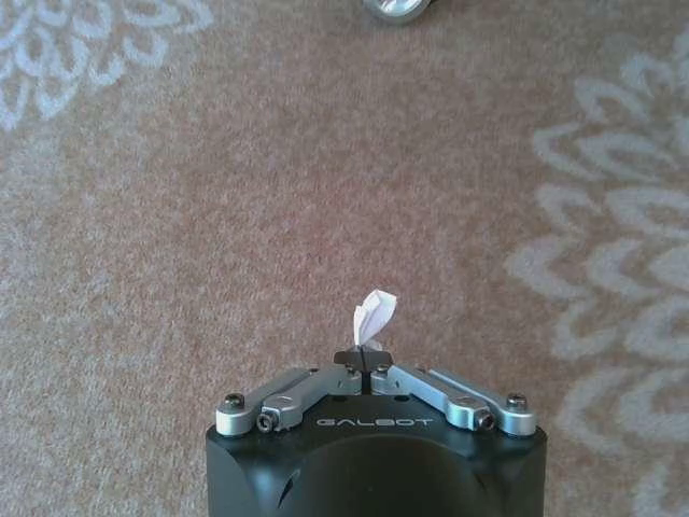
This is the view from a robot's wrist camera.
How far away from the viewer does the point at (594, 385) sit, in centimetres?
22.2 centimetres

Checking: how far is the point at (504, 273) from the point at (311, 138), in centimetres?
16.3 centimetres

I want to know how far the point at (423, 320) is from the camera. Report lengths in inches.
9.7 inches

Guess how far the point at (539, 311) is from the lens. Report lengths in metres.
0.239 metres

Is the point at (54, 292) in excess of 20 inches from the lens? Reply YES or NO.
NO

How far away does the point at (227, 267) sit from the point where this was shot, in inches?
10.9 inches

